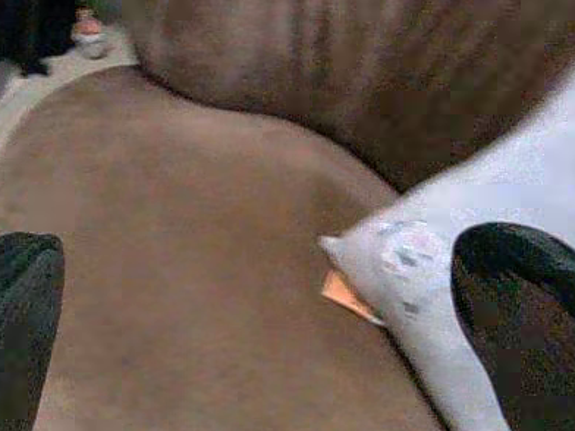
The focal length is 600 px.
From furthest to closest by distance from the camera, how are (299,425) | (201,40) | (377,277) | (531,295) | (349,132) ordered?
(349,132) → (201,40) → (377,277) → (299,425) → (531,295)

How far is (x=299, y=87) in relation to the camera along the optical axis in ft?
2.621

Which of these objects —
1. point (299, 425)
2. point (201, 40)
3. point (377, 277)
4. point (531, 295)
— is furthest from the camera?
point (201, 40)

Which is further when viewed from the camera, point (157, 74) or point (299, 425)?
point (157, 74)

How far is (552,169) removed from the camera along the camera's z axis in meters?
0.533

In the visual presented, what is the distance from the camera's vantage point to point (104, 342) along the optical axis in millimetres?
500

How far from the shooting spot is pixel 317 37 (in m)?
0.758

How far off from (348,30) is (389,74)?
0.076m

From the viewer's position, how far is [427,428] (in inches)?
22.18

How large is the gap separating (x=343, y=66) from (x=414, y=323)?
14.44 inches

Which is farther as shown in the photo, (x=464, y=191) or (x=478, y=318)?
(x=464, y=191)

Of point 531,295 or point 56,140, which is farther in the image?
point 56,140

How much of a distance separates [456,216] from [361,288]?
4.67 inches

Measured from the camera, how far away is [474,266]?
0.333 feet

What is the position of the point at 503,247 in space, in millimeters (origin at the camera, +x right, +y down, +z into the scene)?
(32, 5, 93)

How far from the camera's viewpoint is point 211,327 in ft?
1.753

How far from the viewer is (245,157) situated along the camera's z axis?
0.718 metres

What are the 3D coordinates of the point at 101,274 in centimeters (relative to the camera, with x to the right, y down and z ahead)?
(-17.3, 5.6, 53.4)

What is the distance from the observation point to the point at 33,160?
0.619 meters

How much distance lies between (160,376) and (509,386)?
0.438m

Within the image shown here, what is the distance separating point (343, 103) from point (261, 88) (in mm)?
112

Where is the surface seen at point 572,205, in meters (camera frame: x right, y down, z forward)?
(0.230, -0.008, 0.510)

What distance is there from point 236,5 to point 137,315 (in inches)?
15.81
